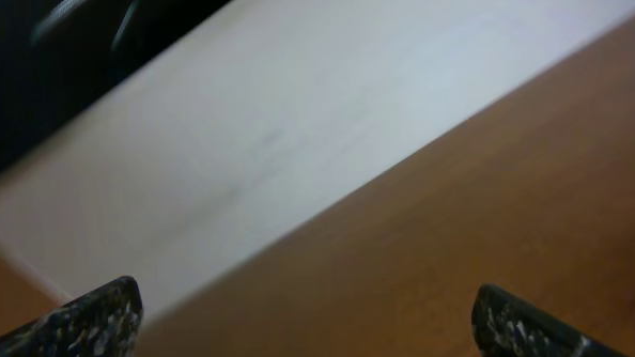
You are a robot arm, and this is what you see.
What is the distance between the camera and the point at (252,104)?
Approx. 58.6 centimeters

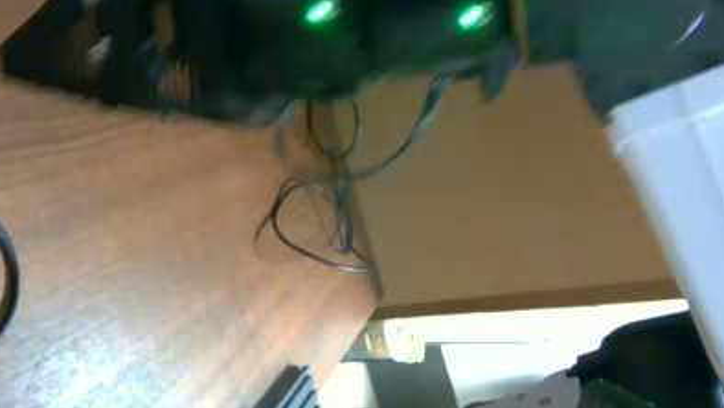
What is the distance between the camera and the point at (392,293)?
Approx. 104.1 centimeters

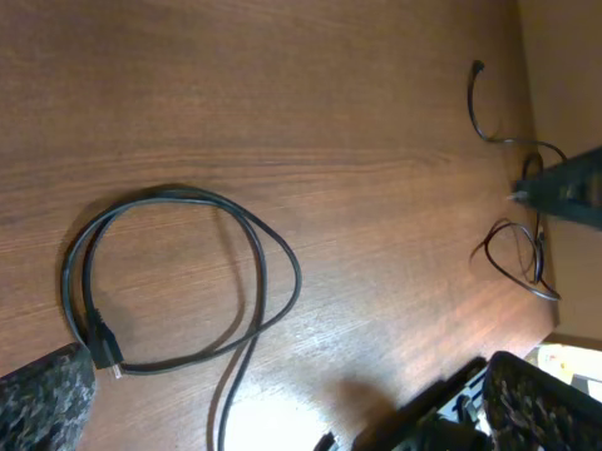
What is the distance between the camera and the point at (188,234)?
Approx. 35.2 centimeters

